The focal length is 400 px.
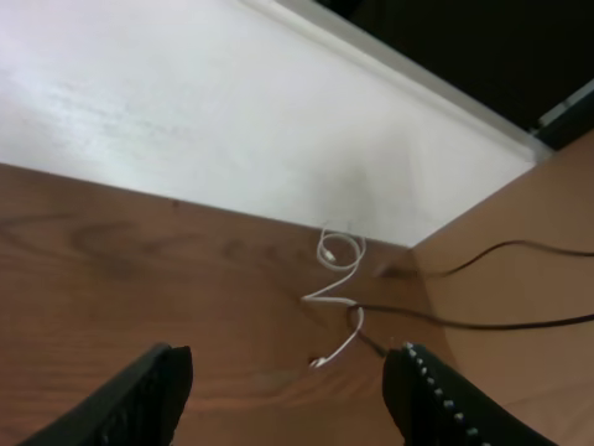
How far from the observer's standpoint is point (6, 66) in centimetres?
43.9

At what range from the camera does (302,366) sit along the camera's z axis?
0.662 metres

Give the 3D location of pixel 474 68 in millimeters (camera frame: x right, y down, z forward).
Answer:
(299, -260, 680)

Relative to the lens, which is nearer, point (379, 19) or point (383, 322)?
point (379, 19)

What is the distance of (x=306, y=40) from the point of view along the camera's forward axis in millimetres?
503

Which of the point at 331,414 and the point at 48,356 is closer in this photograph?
the point at 48,356

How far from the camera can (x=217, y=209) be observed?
0.742 metres

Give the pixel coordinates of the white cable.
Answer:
[338,285]

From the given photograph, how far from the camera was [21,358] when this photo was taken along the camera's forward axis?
1.444 feet

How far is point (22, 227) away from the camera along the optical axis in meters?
0.519

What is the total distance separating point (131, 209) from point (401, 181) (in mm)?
507

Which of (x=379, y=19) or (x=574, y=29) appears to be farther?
(x=574, y=29)

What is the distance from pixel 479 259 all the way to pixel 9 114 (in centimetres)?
91.9

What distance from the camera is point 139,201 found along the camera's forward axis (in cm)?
65.0

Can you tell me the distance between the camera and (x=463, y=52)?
648 millimetres

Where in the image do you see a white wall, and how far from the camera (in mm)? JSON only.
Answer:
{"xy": [139, 112], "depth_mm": 531}

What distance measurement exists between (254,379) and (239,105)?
39.9cm

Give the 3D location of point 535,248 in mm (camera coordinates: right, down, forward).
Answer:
(494, 53, 839)

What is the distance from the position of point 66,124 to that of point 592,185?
2.985 feet
